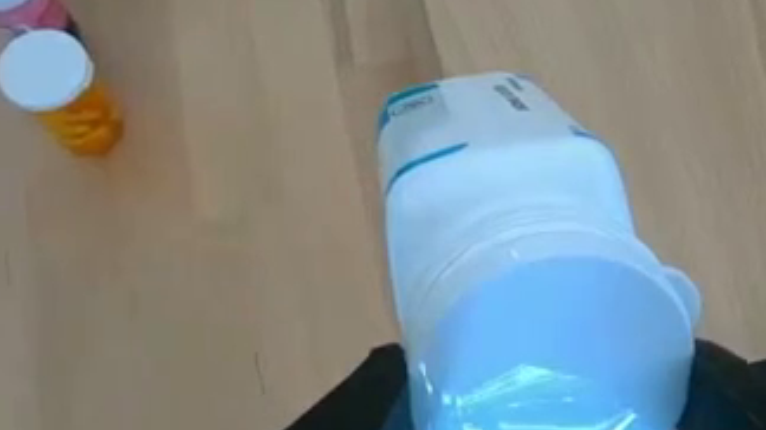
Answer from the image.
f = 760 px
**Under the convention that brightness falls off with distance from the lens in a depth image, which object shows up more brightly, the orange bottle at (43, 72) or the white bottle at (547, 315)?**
the white bottle

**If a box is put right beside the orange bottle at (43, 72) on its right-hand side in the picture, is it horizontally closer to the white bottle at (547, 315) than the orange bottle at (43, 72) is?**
yes

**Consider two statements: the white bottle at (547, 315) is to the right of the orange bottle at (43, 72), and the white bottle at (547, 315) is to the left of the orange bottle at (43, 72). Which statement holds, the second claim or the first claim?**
the first claim

